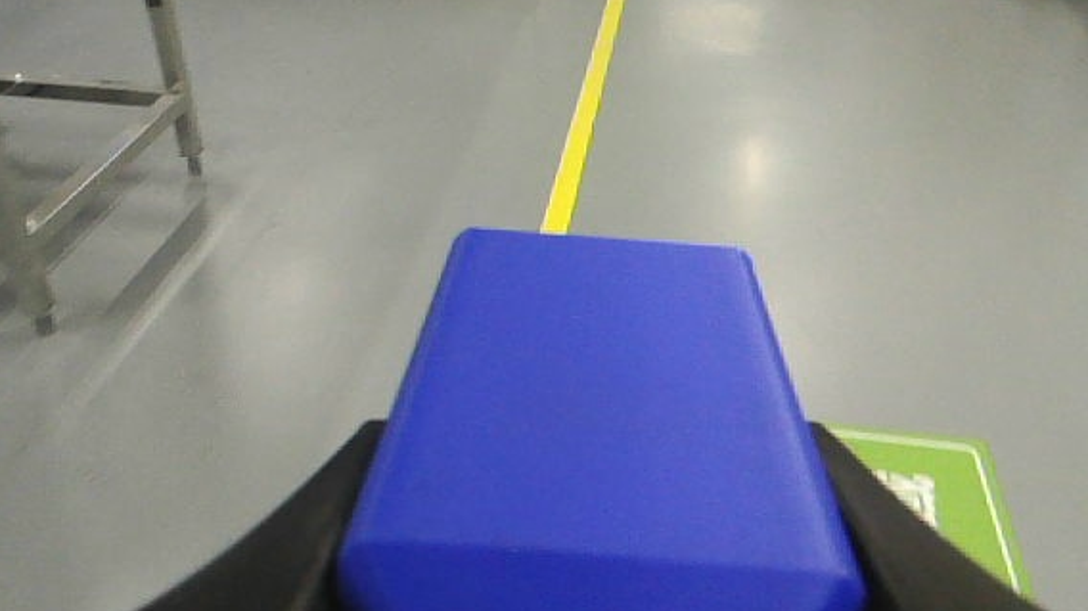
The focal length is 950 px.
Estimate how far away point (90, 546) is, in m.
1.28
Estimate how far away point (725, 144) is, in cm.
234.5
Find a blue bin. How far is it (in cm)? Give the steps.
Position in the image: (594, 548)
Opposite edges: (364, 487), (828, 487)
Span in the image = 828 - 364 = 464 px
True span ~ 4.7 cm
Distance from the camera = focal length * true span / span in the image = 950 * 4.7 / 464 = 9.6 cm
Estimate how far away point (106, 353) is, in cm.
160.7
